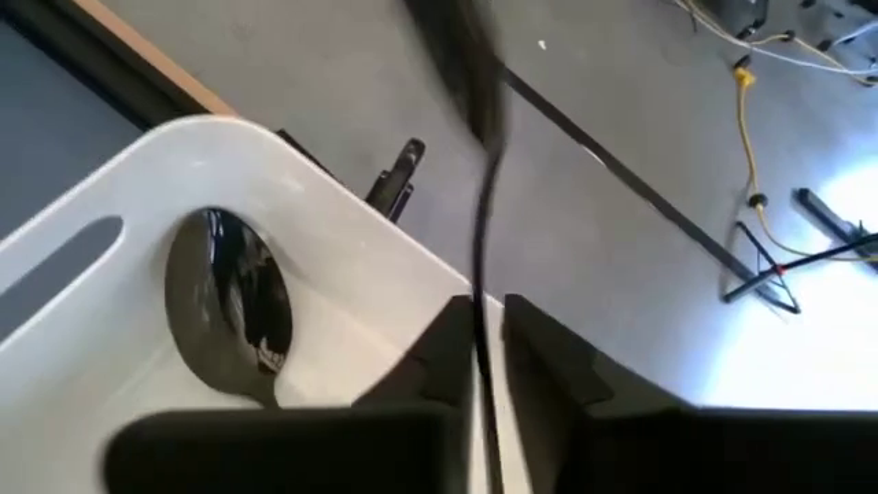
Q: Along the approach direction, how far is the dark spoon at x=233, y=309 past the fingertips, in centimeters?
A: Looks like 4.8 cm.
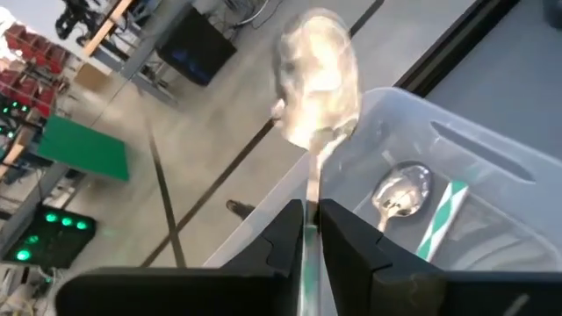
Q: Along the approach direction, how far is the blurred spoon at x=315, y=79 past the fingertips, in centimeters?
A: Looks like 1.4 cm.
